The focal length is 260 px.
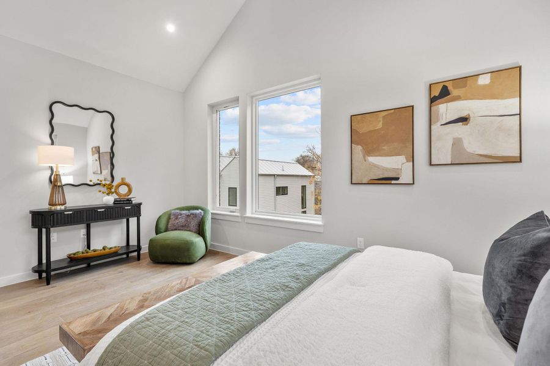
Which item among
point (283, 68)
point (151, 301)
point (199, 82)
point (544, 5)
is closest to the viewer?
point (151, 301)

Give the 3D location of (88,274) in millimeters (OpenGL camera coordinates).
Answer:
(-2306, -1140, -3240)

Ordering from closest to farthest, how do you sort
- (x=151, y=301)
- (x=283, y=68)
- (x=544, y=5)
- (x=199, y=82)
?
1. (x=151, y=301)
2. (x=544, y=5)
3. (x=283, y=68)
4. (x=199, y=82)

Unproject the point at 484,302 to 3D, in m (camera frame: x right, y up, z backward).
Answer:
(0.84, -0.48, -1.05)

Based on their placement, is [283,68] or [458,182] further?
[283,68]

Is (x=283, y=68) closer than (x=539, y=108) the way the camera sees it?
No

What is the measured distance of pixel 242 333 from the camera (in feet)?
2.97

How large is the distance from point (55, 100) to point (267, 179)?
292 centimetres

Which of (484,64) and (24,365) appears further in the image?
(484,64)

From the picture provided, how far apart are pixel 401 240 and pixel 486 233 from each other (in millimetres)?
675

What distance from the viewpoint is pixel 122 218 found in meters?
3.72

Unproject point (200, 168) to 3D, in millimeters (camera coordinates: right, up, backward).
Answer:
(-1291, 258, -4508)

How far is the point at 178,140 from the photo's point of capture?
4.71m

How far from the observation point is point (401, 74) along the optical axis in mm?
2570

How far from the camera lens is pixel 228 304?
1102 millimetres

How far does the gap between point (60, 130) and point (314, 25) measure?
3480 millimetres

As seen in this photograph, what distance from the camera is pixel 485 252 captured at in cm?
219

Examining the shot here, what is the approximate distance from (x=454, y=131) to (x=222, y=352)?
2.47 meters

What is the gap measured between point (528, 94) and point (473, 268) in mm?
1470

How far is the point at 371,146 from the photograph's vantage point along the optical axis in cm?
273

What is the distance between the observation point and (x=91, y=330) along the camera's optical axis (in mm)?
1367

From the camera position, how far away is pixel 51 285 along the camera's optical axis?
9.59ft

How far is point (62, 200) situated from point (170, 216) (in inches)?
52.4
